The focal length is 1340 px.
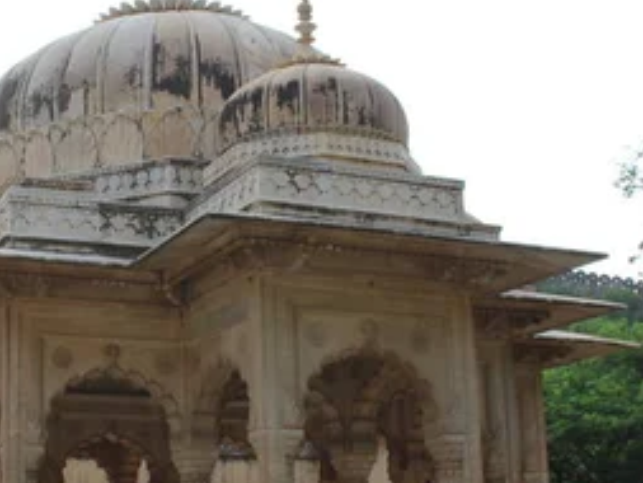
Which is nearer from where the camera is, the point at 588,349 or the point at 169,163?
the point at 169,163

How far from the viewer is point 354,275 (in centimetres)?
1218

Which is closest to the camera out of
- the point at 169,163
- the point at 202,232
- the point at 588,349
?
the point at 202,232

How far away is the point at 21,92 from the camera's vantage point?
51.4 feet

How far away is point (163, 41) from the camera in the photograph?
1541 cm

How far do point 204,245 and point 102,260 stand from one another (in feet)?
3.55

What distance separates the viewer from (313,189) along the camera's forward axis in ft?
39.5

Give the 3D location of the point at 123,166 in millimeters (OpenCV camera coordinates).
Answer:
(-2148, -821, 14492)

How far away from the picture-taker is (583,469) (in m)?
28.7

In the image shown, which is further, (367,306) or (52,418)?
(52,418)

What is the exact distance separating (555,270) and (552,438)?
15.8m

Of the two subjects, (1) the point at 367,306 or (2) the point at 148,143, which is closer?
(1) the point at 367,306

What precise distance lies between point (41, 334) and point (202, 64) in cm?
432

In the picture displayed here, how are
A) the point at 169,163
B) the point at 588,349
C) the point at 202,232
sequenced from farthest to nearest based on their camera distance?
the point at 588,349 → the point at 169,163 → the point at 202,232

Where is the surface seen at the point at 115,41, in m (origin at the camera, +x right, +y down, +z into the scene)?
(-2.37, -2.31, 15.46)

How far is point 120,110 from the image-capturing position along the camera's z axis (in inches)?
587

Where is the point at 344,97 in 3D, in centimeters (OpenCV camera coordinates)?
(21, -137, 1307)

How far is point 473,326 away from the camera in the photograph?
13.9 metres

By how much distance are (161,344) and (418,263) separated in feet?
8.55

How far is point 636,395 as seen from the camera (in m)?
28.6

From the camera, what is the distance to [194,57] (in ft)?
50.3

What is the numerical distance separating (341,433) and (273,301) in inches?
119

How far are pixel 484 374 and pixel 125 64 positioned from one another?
538 cm
